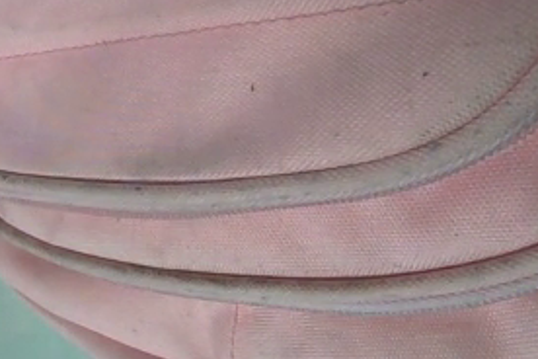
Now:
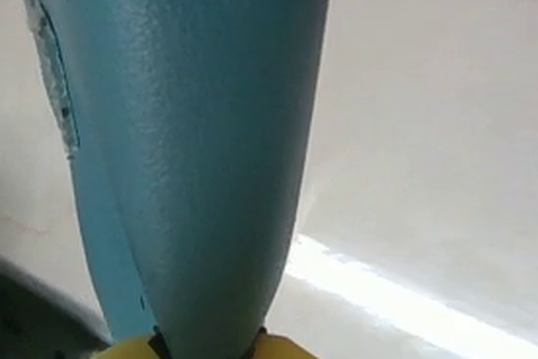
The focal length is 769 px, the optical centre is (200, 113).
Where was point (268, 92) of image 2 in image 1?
out of view
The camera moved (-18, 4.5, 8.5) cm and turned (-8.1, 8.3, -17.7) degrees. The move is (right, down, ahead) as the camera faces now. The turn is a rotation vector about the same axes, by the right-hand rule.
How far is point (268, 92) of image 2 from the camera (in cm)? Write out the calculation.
In image 1: out of view, so can't triangulate
Depth by eye ≈ 6.7 cm
